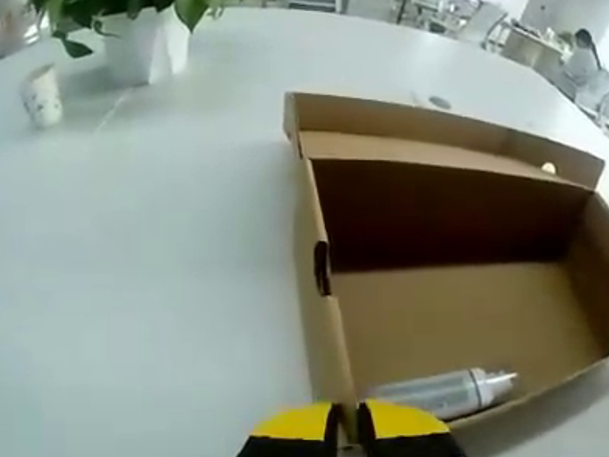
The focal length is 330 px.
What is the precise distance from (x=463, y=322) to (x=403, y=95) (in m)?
0.387

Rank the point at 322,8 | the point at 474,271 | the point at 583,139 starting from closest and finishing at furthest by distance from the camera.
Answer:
the point at 474,271
the point at 583,139
the point at 322,8

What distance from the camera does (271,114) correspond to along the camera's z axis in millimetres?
393

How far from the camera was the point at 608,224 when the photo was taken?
0.213 metres

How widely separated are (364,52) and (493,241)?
519 mm

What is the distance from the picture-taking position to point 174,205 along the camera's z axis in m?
0.279

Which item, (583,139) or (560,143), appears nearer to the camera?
(560,143)

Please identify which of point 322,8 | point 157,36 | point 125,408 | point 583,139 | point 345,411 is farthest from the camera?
point 322,8

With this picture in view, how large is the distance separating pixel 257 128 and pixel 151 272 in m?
0.210

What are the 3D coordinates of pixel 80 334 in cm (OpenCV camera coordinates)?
(-17.0, 7.2, 19.1)

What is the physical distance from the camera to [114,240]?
249 mm

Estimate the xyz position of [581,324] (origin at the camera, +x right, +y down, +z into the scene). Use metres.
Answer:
(0.270, 0.090, 0.226)

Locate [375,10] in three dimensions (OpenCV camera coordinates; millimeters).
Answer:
(558, -2014, 2467)

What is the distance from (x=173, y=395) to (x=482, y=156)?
15.73 inches

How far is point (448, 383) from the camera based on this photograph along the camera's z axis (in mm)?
165

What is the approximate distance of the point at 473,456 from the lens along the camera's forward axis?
0.516 ft

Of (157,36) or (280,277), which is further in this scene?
(157,36)

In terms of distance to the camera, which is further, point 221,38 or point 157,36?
point 221,38

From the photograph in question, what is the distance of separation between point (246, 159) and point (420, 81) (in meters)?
0.398

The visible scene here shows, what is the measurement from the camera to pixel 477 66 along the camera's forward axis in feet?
2.359

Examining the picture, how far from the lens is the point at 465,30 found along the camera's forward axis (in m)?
1.942

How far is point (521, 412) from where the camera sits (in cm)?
17.6

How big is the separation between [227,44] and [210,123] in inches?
12.57
